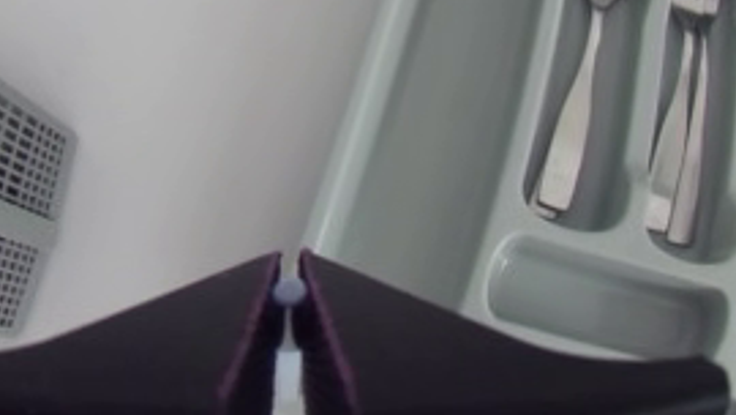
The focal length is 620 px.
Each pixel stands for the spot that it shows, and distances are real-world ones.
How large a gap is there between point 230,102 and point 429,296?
16.5 cm

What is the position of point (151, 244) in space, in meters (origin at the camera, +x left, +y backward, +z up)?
(0.127, -0.351, -0.024)

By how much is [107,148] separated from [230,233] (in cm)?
10.2

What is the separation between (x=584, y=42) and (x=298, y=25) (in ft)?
0.579

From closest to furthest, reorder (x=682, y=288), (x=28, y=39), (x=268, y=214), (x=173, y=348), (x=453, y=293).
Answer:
1. (x=173, y=348)
2. (x=682, y=288)
3. (x=453, y=293)
4. (x=268, y=214)
5. (x=28, y=39)

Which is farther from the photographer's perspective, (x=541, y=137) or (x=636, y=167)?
(x=541, y=137)

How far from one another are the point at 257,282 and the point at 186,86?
0.315m

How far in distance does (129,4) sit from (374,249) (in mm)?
240

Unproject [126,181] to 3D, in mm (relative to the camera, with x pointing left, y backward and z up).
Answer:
(148, -362, 13)

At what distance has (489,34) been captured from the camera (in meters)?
0.355

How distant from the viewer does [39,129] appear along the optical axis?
327 millimetres

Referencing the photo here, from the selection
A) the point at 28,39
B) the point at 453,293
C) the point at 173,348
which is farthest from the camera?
the point at 28,39

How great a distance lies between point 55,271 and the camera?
0.353 metres

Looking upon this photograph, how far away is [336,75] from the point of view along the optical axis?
363 mm

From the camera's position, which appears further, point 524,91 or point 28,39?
point 28,39

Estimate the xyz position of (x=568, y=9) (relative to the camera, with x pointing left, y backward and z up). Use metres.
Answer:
(-0.124, -0.350, 0.115)

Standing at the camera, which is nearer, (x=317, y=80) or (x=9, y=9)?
(x=317, y=80)

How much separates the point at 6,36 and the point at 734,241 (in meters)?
0.495

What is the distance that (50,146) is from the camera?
0.341 m

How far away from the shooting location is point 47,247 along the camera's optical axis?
347 millimetres

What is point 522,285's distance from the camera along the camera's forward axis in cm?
31.3

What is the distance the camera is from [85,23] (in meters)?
0.392

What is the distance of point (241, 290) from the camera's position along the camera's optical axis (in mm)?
81
